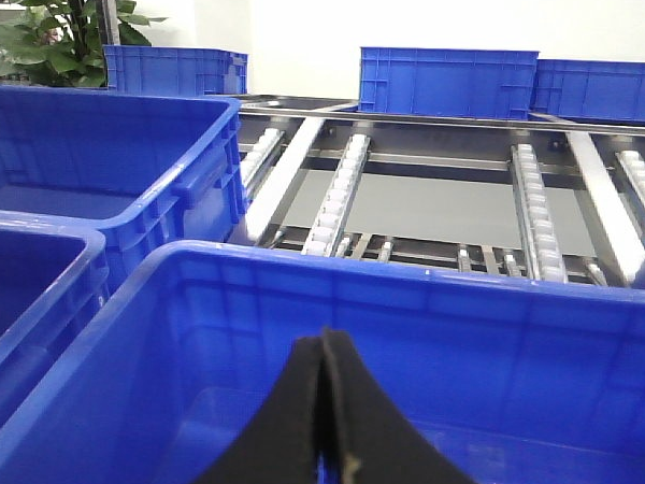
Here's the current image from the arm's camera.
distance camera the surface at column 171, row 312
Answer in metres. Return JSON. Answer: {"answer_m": 0.432}
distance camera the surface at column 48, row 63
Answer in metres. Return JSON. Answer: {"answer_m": 2.507}
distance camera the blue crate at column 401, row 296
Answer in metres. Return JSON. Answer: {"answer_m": 0.397}
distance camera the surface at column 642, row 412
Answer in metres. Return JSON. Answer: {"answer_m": 0.414}
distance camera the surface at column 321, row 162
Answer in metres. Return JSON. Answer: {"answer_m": 1.050}
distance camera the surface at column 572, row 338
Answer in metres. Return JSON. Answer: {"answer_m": 0.388}
